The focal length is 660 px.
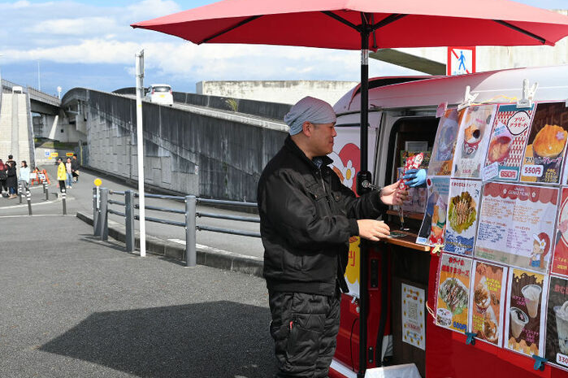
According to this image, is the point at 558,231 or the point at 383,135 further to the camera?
the point at 383,135

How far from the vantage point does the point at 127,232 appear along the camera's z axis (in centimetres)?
1201

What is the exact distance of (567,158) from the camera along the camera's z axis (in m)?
2.81

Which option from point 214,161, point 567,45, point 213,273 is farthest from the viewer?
point 214,161

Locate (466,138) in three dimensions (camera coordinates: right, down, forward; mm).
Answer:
(937, -259, 3406)

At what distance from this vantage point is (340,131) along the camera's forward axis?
4.96 m

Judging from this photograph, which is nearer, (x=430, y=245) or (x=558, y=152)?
(x=558, y=152)

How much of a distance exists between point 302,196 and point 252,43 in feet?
6.00

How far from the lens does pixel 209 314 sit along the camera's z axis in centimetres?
725

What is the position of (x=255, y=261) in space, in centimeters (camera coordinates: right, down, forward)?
(-41, 104, 954)

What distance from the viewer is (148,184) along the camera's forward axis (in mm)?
30657

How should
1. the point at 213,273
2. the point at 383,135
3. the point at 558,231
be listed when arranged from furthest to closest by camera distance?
the point at 213,273
the point at 383,135
the point at 558,231

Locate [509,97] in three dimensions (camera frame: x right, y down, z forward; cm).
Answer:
(112, -45, 328)

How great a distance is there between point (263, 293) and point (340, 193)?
443cm

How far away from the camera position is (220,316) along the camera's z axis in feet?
23.4

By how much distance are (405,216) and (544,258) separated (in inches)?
56.2

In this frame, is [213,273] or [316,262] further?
[213,273]

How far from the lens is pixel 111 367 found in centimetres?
553

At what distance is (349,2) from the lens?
3082 millimetres

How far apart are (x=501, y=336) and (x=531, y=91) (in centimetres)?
116

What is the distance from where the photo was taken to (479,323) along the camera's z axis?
3.26 meters

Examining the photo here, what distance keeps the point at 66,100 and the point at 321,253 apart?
208 feet

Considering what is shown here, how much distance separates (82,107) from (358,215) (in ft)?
182
